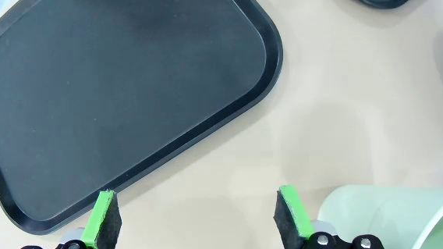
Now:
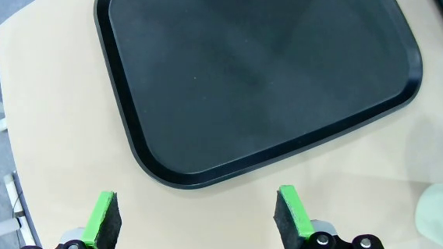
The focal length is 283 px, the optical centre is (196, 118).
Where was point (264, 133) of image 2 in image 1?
[96, 171]
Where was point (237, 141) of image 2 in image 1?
[74, 183]
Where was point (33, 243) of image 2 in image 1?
out of view
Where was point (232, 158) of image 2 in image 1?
[74, 200]
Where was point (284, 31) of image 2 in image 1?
[101, 60]
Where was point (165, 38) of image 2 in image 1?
[10, 99]
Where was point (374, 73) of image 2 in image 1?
[212, 73]
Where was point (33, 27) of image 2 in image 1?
out of view
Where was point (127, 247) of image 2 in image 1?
out of view
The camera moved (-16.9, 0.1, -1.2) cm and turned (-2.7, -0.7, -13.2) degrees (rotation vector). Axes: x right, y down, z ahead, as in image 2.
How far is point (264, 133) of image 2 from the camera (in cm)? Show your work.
In image 1: (96, 171)
Lens distortion: too large to triangulate
Depth by eye ≈ 27.3 cm
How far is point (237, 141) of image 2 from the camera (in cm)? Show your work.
In image 1: (74, 183)
Lens distortion: too large to triangulate
Depth by eye ≈ 27.5 cm
